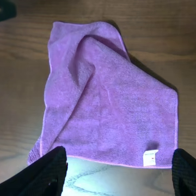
The lateral shift required before the jaws line up with the cloth at (108, 103) is 1.8 cm to the left.
The left/right gap between the gripper fingers and the tag at (149, 157) measures 5.1 cm to the right.
To be level with the tag at (149, 157), the gripper must still advance 15.7 cm.
The range from the camera to the cloth at (108, 103) is 31.1 cm.
